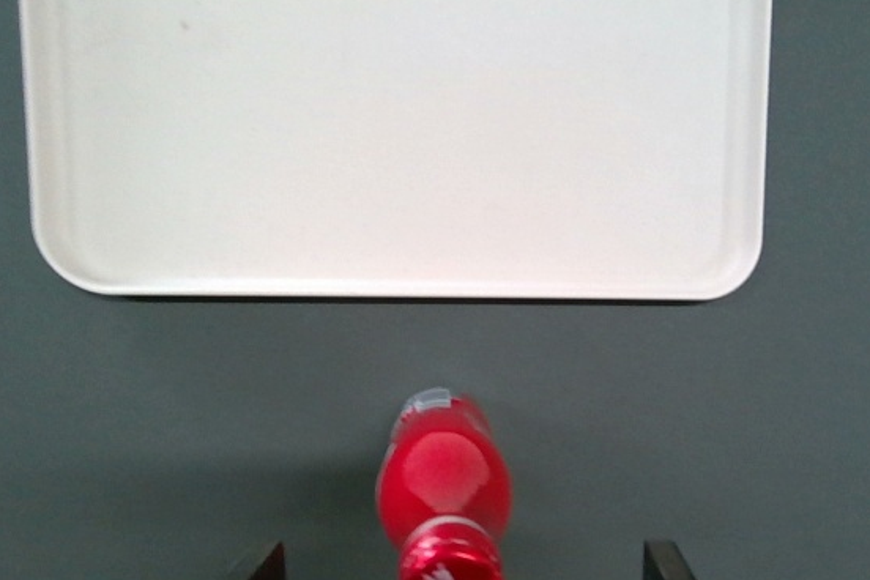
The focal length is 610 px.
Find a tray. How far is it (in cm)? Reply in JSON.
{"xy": [391, 130], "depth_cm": 31.7}
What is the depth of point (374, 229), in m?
0.32
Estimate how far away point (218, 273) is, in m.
0.31
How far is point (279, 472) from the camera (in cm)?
32.3
